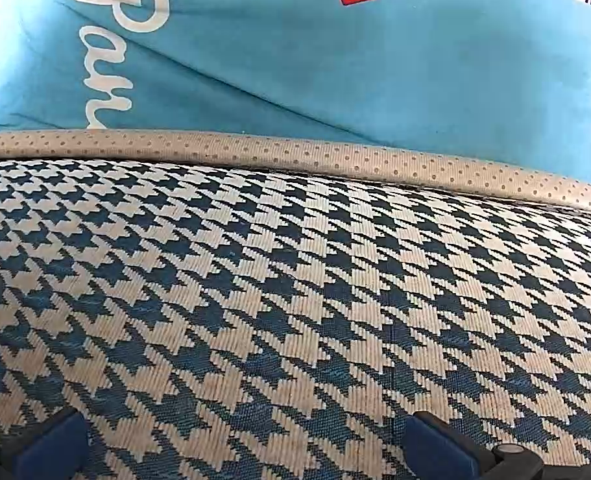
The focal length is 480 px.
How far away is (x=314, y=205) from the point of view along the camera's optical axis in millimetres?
272

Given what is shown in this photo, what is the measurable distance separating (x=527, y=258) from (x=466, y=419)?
0.424 ft

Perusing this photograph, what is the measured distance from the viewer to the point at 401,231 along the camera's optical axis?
25.7cm

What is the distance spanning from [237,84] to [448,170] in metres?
0.16

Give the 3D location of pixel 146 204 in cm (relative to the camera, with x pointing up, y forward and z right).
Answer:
(2.1, 25.7, -8.1)

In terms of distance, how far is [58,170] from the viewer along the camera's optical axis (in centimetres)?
29.4

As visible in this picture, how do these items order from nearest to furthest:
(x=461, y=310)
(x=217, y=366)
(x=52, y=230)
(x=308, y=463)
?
(x=308, y=463) → (x=217, y=366) → (x=461, y=310) → (x=52, y=230)

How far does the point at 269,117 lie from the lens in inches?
13.30

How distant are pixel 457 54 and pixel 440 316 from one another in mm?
222

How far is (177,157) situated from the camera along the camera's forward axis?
31.6cm

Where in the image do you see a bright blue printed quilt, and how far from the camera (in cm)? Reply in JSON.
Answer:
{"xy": [305, 54], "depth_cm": 32.9}

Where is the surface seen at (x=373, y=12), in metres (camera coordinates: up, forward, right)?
(0.167, 0.323, 0.060)

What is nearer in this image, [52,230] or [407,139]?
[52,230]

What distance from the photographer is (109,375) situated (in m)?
0.16

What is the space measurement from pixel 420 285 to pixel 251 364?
0.09 meters

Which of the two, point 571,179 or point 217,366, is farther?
point 571,179

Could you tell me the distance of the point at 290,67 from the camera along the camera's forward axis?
0.33 m

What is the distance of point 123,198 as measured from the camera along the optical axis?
0.26 meters
